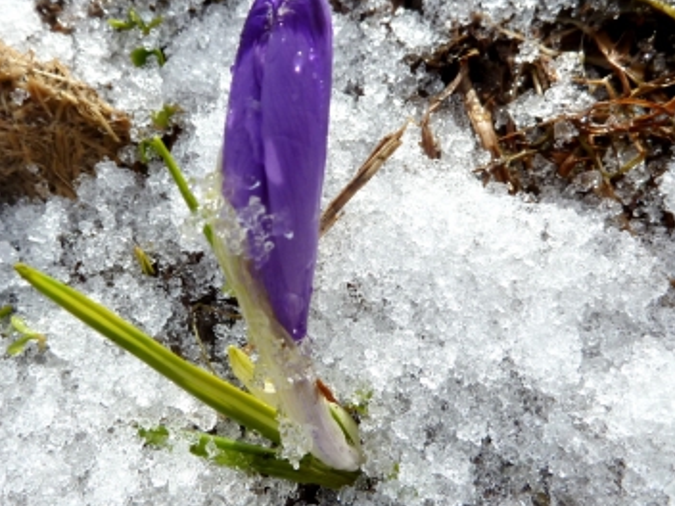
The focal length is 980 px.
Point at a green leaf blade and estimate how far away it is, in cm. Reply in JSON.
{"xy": [158, 355], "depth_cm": 13.8}
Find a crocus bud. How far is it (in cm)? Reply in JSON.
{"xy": [284, 209], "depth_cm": 12.2}
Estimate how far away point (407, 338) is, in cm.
16.2
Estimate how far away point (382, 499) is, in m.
0.161
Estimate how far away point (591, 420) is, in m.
0.158
